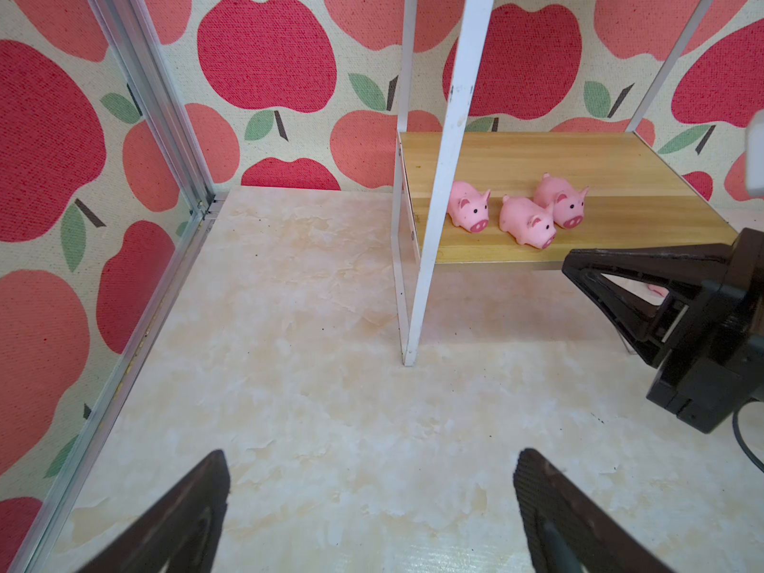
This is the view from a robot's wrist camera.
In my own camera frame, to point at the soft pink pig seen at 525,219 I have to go up.
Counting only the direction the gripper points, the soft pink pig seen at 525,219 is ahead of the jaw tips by 192mm.
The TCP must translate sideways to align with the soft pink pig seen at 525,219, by 127mm to the right.
